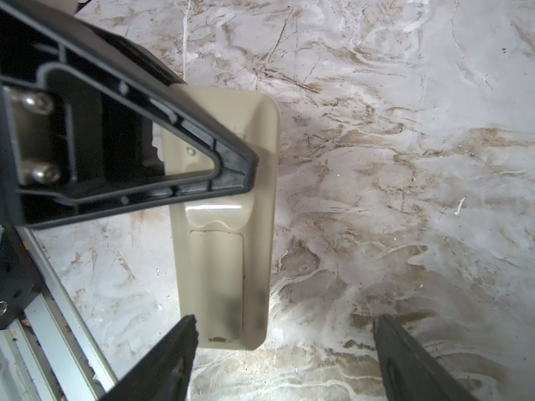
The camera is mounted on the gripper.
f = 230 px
Input: Along the approach direction, how far must the gripper still advance to reach the remote control? Use m. Digits only.
Output: 0.022
Input: How should I move — left/right, up/down — so the gripper aims at the remote control? Use m. Digits only. Use signs: + is right and up.
Output: [-0.027, +0.024]
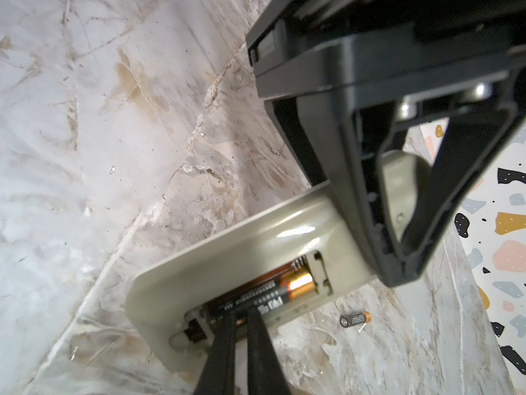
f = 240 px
Input: How should I move — left/right, up/down — so the gripper aims at the seated battery at (275, 293)? Use m. Digits only. Count right and up as positive.
Output: [+0.014, +0.011]
